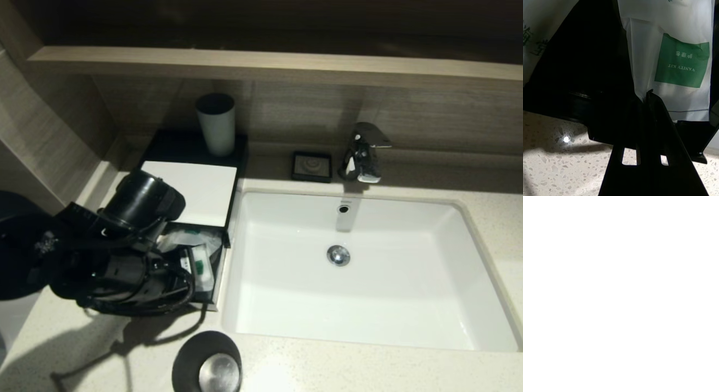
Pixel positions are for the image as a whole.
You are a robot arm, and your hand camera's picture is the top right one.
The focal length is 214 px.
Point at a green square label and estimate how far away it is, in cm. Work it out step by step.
Pixel: (675, 68)
Endpoints: (658, 57), (706, 66)
Size in the image = sqrt((706 - 658)^2 + (66 - 57)^2) = 49 px
Actual size ≈ 3.2 cm
Depth = focal length * actual size / size in the image = 214 * 3.2 / 49 = 14.0 cm
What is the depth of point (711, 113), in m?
0.15
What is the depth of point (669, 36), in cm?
12.7
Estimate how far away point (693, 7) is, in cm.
11.7
